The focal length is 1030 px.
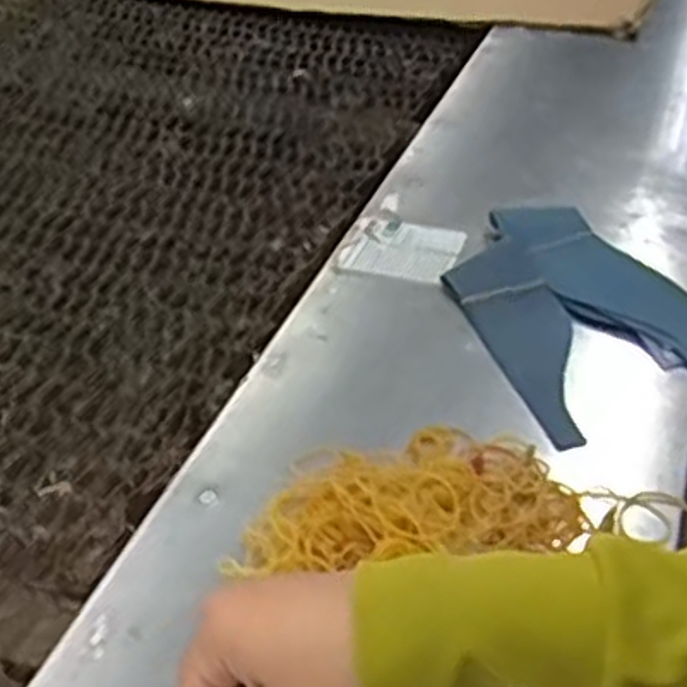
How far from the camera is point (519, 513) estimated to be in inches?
20.42

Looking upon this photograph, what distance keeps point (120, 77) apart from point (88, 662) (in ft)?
2.289

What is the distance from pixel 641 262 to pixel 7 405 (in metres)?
0.430

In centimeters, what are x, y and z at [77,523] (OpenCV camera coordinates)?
(-14.6, 9.9, 57.5)

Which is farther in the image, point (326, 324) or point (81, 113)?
point (81, 113)

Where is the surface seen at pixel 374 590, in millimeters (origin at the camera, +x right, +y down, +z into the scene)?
(10, 81, 341)

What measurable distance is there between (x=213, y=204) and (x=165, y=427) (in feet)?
0.858

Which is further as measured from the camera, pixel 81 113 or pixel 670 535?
pixel 81 113

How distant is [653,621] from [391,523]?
18.9 centimetres

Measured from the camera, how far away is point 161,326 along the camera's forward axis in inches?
28.35

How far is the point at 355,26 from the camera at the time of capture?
1.119 meters

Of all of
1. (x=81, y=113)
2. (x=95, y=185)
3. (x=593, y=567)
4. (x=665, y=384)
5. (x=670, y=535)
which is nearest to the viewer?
(x=593, y=567)

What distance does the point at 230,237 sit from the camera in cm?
80.3

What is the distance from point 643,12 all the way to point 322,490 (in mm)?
745

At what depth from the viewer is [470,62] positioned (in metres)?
0.995

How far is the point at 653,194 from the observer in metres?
0.803

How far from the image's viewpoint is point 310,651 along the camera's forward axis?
0.353 metres

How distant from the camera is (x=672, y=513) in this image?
1.745ft

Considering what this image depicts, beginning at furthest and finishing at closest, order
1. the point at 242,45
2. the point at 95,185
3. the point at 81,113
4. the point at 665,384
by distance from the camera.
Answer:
the point at 242,45 > the point at 81,113 > the point at 95,185 > the point at 665,384

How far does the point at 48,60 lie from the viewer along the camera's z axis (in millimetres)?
1053

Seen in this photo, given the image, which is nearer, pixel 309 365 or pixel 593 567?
pixel 593 567

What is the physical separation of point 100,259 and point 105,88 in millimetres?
297

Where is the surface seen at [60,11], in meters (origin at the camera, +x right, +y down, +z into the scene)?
(-0.317, -0.374, 1.161)
